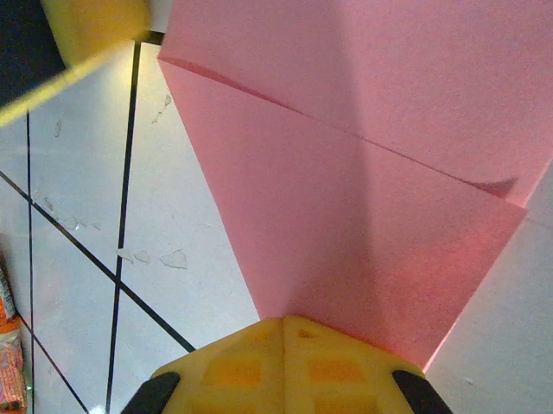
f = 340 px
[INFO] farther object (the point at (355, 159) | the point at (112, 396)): point at (112, 396)
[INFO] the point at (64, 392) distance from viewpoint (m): 0.212
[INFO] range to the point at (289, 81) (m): 0.082
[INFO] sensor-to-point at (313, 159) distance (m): 0.082
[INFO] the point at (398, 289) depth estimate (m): 0.074
